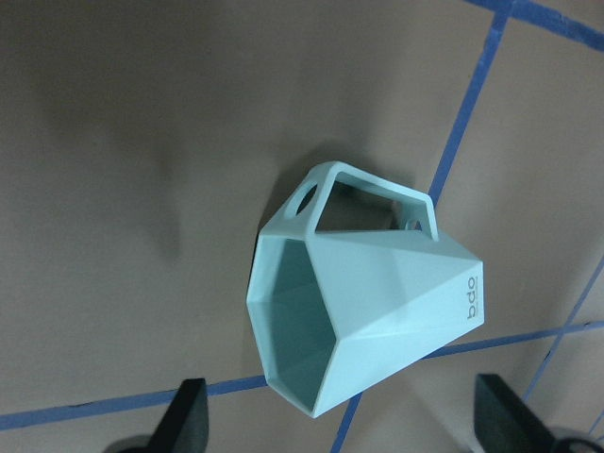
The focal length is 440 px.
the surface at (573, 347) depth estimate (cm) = 46
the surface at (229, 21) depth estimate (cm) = 17
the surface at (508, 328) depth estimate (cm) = 38
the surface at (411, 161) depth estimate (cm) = 24
